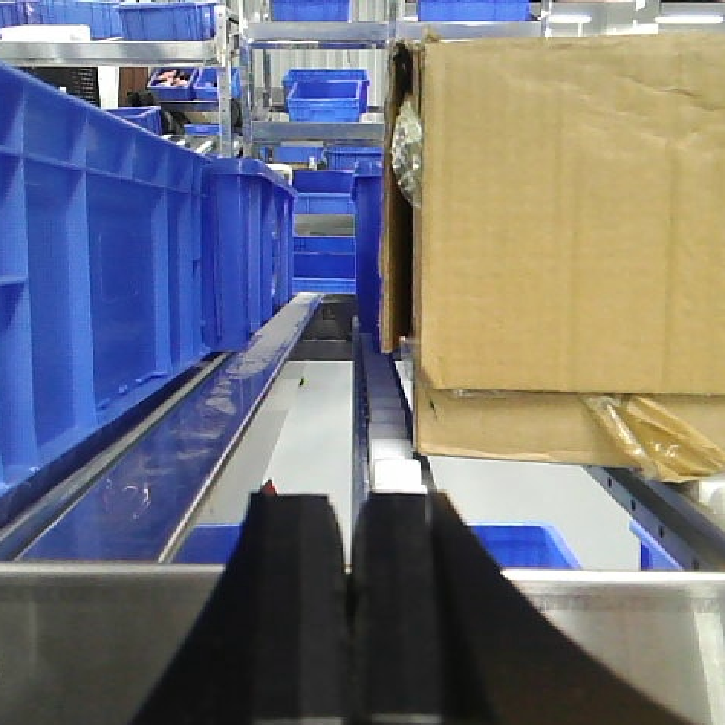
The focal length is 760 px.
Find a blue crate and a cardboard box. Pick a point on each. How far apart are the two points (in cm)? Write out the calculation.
Blue crate: at (26, 260), depth ~ 29.8 cm
Cardboard box: at (606, 230), depth ~ 33.1 cm
Gap in the image plane ~ 23.7 cm
Depth gap = 33.1 - 29.8 = 3.3 cm
Total distance = sqrt(gap in the image plane**2 + depth gap**2) = sqrt(23.7**2 + 3.3**2) = 23.9 cm
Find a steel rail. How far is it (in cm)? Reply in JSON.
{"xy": [11, 644], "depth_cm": 21.4}
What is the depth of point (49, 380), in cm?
33.0
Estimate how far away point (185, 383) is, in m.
0.536
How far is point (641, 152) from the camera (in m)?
0.327
